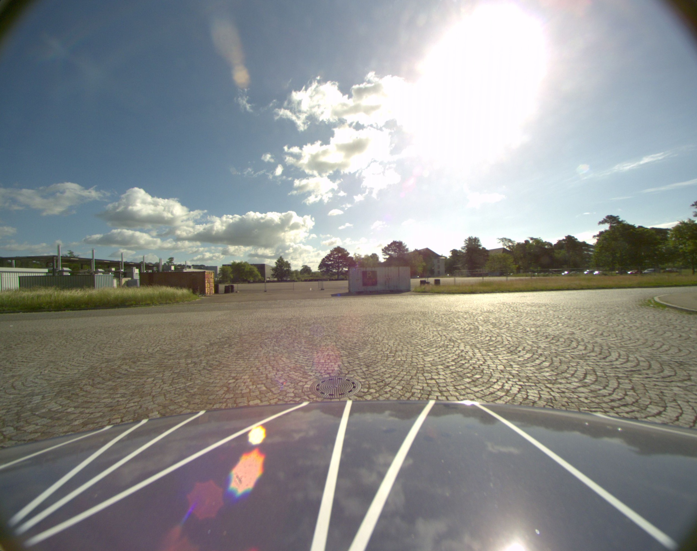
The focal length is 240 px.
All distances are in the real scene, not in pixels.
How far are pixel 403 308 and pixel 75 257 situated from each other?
227 ft

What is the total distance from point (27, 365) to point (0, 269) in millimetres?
51014

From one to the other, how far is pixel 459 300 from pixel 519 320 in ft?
24.0

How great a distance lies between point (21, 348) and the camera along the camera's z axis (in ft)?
21.8

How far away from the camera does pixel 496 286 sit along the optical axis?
25.0 m

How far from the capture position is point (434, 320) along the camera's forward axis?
906 centimetres

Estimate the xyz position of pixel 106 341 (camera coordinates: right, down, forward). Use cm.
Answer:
(-708, 184, 713)

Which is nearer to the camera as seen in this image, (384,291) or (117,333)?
(117,333)

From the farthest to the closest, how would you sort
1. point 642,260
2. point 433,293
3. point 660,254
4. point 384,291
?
point 642,260 > point 660,254 > point 384,291 > point 433,293

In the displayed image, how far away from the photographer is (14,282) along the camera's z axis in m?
35.9

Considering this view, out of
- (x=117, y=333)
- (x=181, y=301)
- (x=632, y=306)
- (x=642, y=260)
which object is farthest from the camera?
(x=642, y=260)

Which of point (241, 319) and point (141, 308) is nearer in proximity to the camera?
point (241, 319)

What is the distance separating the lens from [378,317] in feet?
33.5

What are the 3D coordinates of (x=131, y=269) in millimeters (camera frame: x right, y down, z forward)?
(-58528, -2201, 65683)

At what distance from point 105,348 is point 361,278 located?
1942 cm

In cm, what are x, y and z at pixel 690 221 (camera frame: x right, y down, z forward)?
(6111, -1013, 4395)

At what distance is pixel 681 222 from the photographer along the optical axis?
4421 centimetres

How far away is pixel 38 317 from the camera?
1301 centimetres

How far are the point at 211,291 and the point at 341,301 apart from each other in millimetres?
16330

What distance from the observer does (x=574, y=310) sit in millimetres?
10910

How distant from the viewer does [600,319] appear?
868cm

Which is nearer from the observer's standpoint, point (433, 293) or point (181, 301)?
point (181, 301)

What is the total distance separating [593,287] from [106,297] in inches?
1636
